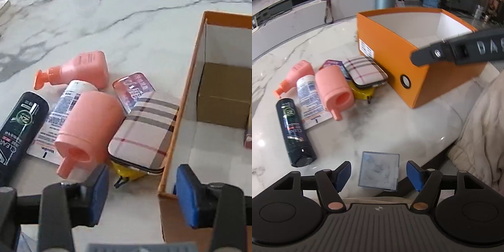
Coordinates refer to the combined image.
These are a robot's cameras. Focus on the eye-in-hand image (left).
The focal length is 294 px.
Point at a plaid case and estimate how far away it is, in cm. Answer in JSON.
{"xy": [146, 134], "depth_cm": 29.2}
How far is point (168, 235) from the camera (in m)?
0.202
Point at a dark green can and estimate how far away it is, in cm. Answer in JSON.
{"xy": [13, 140], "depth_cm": 32.4}
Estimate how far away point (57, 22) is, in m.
0.562
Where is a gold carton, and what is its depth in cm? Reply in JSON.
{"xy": [224, 95], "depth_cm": 30.9}
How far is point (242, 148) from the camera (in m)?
0.313
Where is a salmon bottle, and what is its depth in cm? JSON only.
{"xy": [87, 132], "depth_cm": 29.2}
